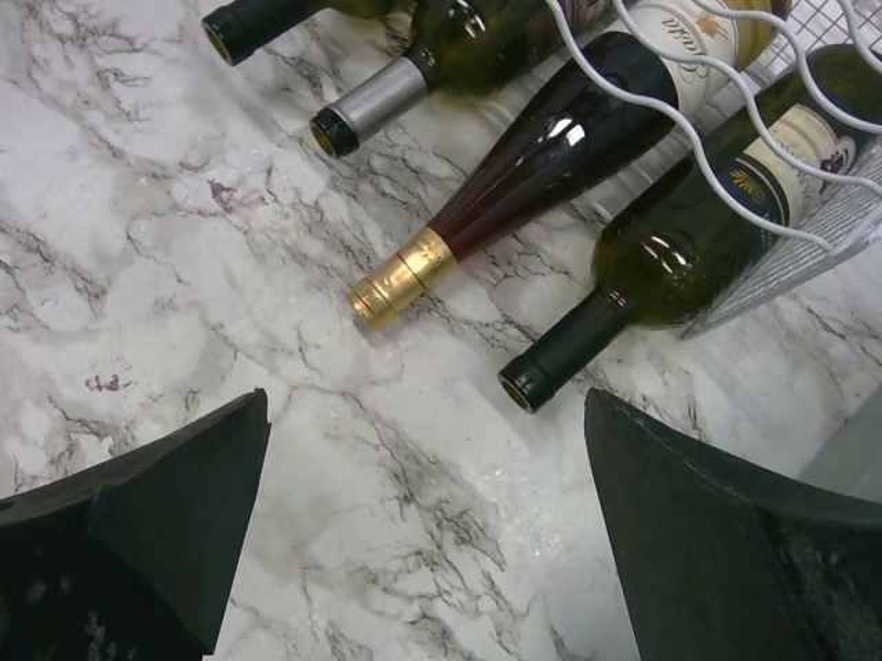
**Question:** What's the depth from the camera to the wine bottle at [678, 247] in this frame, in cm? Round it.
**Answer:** The depth is 28 cm.

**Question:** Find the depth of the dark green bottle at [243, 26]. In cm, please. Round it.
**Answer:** About 31 cm.

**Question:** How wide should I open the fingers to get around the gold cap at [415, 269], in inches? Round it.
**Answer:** About 1 in across.

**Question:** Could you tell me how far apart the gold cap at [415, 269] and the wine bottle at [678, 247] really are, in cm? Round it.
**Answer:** About 14 cm apart.

